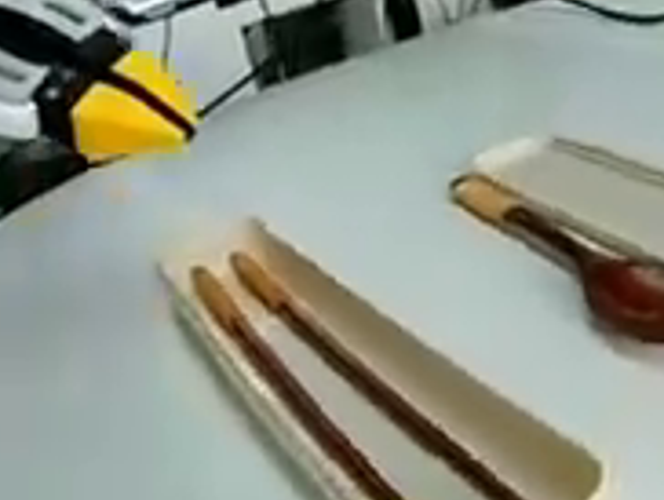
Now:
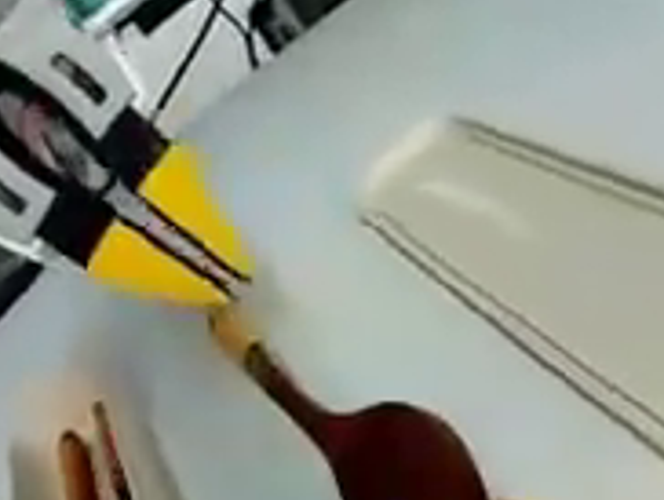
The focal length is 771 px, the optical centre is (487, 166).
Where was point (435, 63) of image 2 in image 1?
[517, 103]
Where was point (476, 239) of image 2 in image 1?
[579, 206]
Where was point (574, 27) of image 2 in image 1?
[638, 105]
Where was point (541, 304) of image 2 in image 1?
[636, 243]
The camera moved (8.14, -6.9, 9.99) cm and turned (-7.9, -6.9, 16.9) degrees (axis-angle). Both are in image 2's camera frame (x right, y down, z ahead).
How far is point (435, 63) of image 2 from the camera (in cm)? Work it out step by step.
Match in image 1: (517, 103)
Lens distortion: small
Without the rotation = (517, 103) rotated by (7.9, 6.9, -16.9) degrees = (575, -26)
Parallax in x = 575 − 435 = 140 px
Pixels from centre = 575 − 487 = 88 px
Depth = (focal length × move right − pixels from centre × move ahead) / parallax = (771 × 8.14 − 88 × 9.99) / 140 = (6275.94 − 879.12) / 140 = 5396.82 / 140 = 38.5 cm
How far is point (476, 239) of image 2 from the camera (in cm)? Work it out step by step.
Match in image 1: (579, 206)
Lens distortion: small
Without the rotation = (579, 206) rotated by (7.9, 6.9, -16.9) degrees = (667, 57)
Parallax in x = 667 − 476 = 191 px
Pixels from centre = 667 − 487 = 180 px
Depth = (focal length × move right − pixels from centre × move ahead) / parallax = (771 × 8.14 − 180 × 9.99) / 191 = (6275.94 − 1798.2) / 191 = 4477.74 / 191 = 23.4 cm
